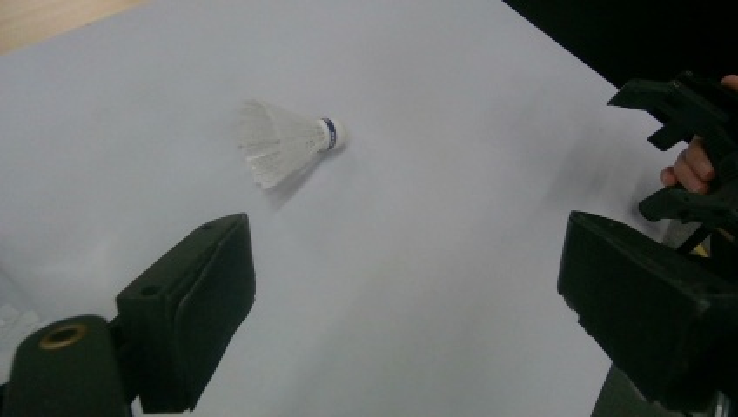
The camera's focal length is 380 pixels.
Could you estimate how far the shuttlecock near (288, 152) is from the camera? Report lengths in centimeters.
27.2 cm.
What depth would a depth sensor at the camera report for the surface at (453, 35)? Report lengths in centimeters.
42.2 cm.
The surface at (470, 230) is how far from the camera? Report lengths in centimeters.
32.1 cm.
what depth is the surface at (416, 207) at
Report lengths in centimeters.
31.6 cm.
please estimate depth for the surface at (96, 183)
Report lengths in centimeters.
25.8 cm.
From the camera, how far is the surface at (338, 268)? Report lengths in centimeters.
27.7 cm.
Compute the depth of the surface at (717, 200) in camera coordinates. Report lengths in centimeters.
25.0 cm.
